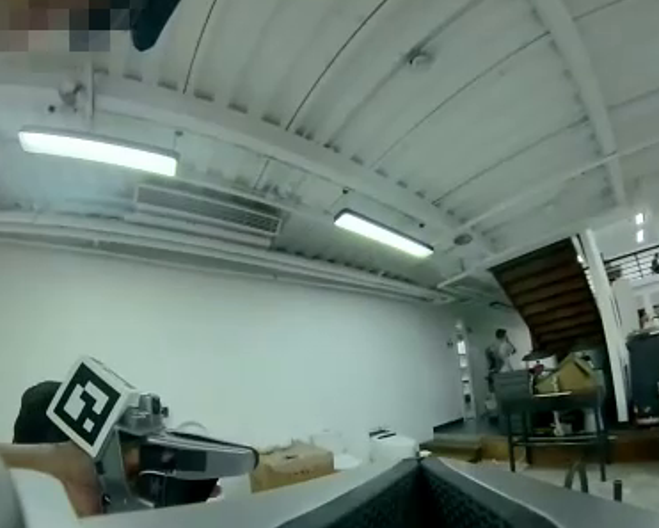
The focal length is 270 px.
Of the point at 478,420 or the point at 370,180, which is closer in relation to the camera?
the point at 370,180

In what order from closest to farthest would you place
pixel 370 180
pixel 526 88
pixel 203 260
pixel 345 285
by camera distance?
pixel 526 88
pixel 370 180
pixel 203 260
pixel 345 285

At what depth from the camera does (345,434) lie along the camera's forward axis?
9.734 ft

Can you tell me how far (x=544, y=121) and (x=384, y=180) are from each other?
4.718 ft

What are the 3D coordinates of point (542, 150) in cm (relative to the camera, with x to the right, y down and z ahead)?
(175.0, -111.8, 185.7)

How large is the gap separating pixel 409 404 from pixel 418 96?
3.854 meters

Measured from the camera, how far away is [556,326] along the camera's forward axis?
343.4 centimetres

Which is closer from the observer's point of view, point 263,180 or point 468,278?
point 263,180

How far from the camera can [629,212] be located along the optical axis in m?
1.830

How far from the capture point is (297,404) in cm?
289.4

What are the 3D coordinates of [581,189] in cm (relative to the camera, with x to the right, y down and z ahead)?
(261.8, -99.7, 212.4)

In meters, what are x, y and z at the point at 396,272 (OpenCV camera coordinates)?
(1.066, 0.124, 4.268)

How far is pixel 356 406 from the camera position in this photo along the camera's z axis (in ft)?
10.522

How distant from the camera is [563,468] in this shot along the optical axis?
154.1 centimetres

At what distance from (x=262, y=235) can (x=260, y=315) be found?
0.910 metres

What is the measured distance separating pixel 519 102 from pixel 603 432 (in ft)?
9.721

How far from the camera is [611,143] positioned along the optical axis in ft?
4.438

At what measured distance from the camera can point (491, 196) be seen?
2526mm

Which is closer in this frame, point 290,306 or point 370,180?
point 370,180

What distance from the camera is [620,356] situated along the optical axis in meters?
1.732

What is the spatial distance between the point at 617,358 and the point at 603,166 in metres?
2.160

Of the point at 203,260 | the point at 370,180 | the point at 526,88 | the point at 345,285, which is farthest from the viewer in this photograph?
the point at 345,285

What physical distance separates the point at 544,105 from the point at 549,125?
0.223 metres
